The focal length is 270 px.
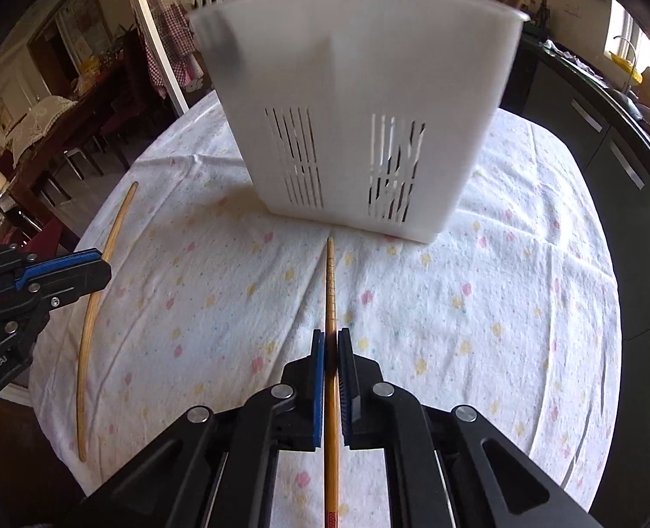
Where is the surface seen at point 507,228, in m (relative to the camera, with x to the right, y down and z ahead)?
(0.147, -0.030, 0.178)

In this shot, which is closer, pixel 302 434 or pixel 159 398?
pixel 302 434

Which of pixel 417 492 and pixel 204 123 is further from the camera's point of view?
pixel 204 123

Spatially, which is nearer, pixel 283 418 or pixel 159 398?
pixel 283 418

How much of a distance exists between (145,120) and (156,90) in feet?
1.400

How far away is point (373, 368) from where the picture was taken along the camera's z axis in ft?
0.308

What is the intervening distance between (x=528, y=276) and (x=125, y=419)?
320mm

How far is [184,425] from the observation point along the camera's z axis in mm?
59

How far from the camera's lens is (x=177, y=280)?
7.23 inches

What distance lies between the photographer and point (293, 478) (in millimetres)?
113

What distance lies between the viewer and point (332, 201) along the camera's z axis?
16.5 centimetres

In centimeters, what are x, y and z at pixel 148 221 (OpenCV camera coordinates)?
(-17.3, -4.3, 22.0)

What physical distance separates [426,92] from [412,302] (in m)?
0.120

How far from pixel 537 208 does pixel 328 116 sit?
0.696 ft

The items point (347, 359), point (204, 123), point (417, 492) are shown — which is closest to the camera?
point (417, 492)

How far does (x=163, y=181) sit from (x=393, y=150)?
0.827 ft

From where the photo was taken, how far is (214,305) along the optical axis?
17.0cm

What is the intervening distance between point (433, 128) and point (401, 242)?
94 millimetres

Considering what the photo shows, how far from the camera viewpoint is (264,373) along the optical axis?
0.478 ft

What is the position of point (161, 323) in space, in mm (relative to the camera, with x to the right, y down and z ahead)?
(-121, 43, 167)

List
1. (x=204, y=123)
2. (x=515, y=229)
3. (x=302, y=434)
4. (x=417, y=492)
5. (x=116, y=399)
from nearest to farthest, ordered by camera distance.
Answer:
(x=417, y=492), (x=302, y=434), (x=116, y=399), (x=515, y=229), (x=204, y=123)

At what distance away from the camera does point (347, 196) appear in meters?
0.157

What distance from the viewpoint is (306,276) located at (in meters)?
0.175
